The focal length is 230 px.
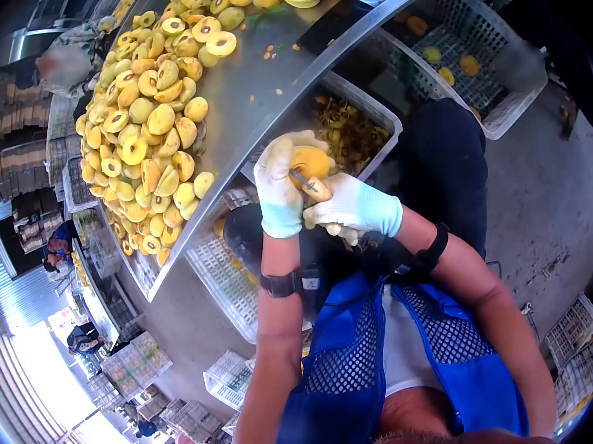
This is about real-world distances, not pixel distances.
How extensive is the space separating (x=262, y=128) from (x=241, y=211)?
0.172 meters

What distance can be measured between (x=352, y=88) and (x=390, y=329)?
468 millimetres

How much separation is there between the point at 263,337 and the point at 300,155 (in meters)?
0.291

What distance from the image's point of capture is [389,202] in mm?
273

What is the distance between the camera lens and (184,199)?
501mm

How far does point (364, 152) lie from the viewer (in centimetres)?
65.9

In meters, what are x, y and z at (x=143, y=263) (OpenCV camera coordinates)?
(-0.635, 0.168, 0.779)

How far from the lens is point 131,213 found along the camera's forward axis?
1.693ft

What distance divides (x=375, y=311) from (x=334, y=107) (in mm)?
651

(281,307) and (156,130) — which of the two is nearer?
(281,307)

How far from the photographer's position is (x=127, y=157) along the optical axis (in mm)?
430

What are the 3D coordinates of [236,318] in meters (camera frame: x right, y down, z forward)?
(-0.236, 0.380, 0.819)

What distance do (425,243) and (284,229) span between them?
19.5 centimetres

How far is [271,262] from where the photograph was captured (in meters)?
0.336

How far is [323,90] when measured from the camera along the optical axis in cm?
69.4

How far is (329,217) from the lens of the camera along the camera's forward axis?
291 mm

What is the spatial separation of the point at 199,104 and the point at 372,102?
38.8 centimetres

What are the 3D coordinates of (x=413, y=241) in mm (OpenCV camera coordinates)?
(157, 24, 275)

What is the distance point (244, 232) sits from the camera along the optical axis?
1.424 feet
